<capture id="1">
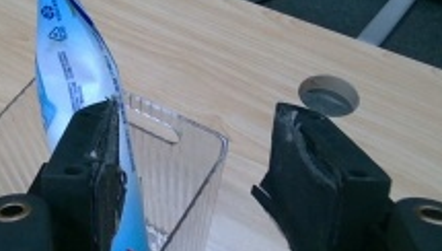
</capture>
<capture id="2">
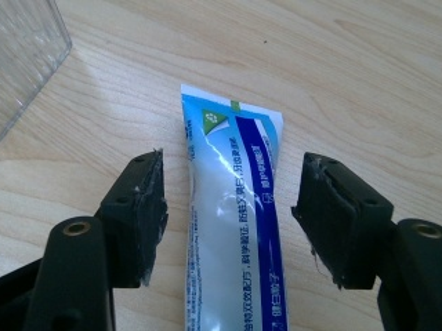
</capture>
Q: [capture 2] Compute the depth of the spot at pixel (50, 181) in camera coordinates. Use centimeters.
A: 15 centimetres
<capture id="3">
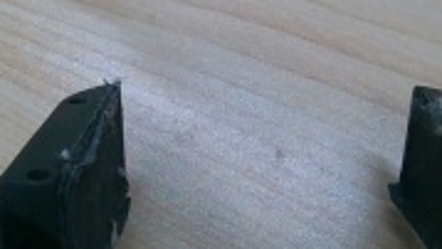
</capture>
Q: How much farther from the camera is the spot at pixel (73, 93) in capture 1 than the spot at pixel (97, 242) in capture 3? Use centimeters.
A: 13 centimetres
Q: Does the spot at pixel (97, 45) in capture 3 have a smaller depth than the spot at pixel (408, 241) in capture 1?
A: no
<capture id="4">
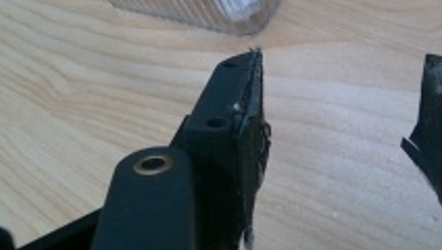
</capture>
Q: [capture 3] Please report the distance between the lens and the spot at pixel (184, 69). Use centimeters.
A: 12 centimetres
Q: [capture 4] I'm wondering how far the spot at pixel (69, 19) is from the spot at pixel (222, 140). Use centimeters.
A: 22 centimetres
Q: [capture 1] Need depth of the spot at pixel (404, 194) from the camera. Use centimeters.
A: 33 centimetres
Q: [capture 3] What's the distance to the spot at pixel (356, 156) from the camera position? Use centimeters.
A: 11 centimetres
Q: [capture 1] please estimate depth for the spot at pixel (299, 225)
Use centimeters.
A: 9 centimetres
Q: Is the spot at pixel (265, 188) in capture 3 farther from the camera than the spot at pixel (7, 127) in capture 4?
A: no
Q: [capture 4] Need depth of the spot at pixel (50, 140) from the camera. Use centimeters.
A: 22 centimetres
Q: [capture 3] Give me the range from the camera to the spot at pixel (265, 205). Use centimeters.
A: 11 centimetres
